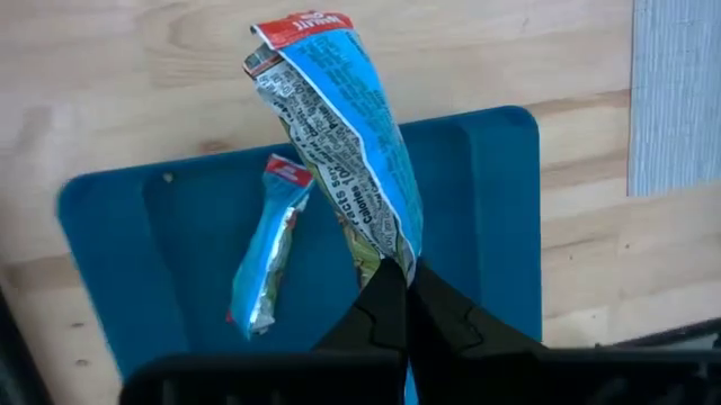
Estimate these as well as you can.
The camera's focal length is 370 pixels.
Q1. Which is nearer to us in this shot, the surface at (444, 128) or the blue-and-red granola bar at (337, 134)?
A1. the blue-and-red granola bar at (337, 134)

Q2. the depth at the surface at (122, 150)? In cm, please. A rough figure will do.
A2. around 24 centimetres

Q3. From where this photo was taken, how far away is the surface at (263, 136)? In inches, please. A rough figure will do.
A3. around 10 inches

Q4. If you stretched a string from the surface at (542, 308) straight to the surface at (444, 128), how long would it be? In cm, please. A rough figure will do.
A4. around 20 centimetres

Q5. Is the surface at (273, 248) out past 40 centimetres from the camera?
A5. no

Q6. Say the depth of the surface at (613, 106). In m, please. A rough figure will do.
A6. around 0.29 metres

